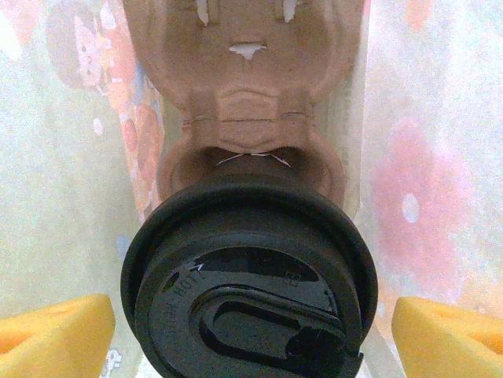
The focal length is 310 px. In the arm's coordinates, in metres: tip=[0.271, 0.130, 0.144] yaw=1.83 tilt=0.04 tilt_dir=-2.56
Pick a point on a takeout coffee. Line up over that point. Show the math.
Takeout coffee: pixel (247, 290)
Where the gripper would land: (253, 310)
Error right in the picture ≈ -0.002 m
Error up in the picture ≈ 0.007 m
Picture right, in the arm's axes = (cos(yaw), sin(yaw)) = (cos(1.83), sin(1.83)) = (-0.256, 0.967)
Picture up, in the arm's axes = (-sin(yaw), cos(yaw)) = (-0.967, -0.256)
Move = error right · picture right + error up · picture up = -0.002 · (-0.256, 0.967) + 0.007 · (-0.967, -0.256) = (-0.006, -0.004) m
New position = tip + move = (0.271, 0.130) + (-0.006, -0.004) = (0.265, 0.126) m
Length of the move = √((-0.006)² + (-0.004)²) = 0.007 m
Already lined up (within 0.02 m)? 0.007 < 0.02, so yes
